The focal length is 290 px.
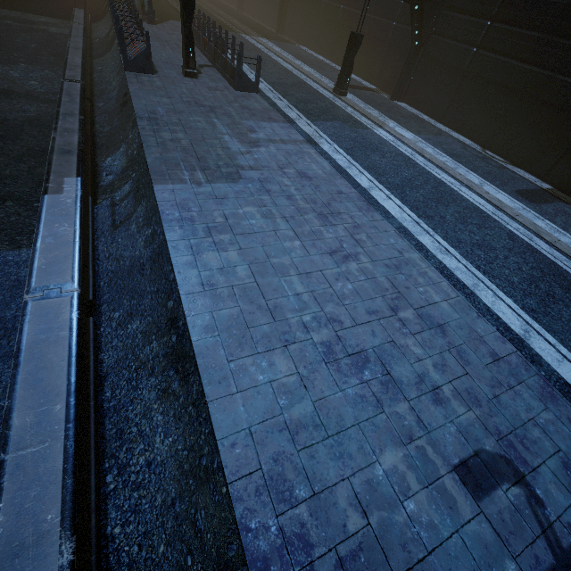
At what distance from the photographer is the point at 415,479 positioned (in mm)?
3158

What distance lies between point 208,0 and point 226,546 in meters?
51.0

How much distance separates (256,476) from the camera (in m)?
2.88

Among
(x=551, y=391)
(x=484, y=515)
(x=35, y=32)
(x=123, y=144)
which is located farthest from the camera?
(x=35, y=32)

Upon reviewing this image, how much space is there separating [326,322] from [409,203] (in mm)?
5226

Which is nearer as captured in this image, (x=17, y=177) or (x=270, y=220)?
(x=270, y=220)

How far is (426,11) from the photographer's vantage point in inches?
539

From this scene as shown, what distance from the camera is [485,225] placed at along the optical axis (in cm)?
788

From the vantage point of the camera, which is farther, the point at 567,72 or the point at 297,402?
the point at 567,72

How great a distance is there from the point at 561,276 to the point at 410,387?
5.89m

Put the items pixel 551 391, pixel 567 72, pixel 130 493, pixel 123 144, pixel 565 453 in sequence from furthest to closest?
pixel 567 72 > pixel 123 144 > pixel 551 391 > pixel 565 453 > pixel 130 493

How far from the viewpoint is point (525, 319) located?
5.43m

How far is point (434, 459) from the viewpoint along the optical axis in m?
3.35

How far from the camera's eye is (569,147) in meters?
11.0

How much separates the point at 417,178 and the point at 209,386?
903 centimetres

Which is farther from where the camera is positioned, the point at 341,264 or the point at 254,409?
the point at 341,264

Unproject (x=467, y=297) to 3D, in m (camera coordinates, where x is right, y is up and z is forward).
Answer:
(3.52, -0.23, 5.54)

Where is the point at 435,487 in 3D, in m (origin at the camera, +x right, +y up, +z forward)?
(1.66, -2.23, 3.14)

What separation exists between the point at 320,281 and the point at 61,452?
4.03 metres

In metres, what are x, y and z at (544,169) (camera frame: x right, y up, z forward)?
(10.62, 4.77, 11.70)

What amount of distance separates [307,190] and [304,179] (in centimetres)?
56

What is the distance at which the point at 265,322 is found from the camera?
13.8 ft

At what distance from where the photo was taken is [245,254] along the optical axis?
5.11m
